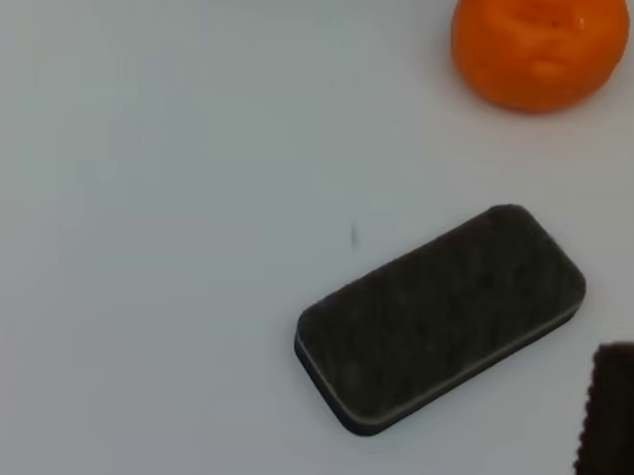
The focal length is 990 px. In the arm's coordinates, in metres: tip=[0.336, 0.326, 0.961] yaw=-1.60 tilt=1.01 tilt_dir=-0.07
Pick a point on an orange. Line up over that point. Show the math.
Orange: at (541, 23)
Spot straight below the gripper: below the image
Offset right in the image ≈ 0.145 m
Offset up in the image ≈ 0.234 m
Image right, in the arm's axes = (cos(yaw), sin(yaw)) = (cos(-1.60), sin(-1.60)) = (-0.029, -1.000)
Image up, in the arm's axes = (-sin(yaw), cos(yaw)) = (1.000, -0.029)
Move = offset right · image right + offset up · image up = 0.145 · (-0.029, -1.000) + 0.234 · (1.000, -0.029) = (0.230, -0.152) m
Target = tip + move = (0.336, 0.326) + (0.230, -0.152) = (0.566, 0.174) m
Distance to move = √(0.230² + (-0.152)²) = 0.276 m
Lined up before the move (within 0.02 m)? 0.276 ≥ 0.02, so no
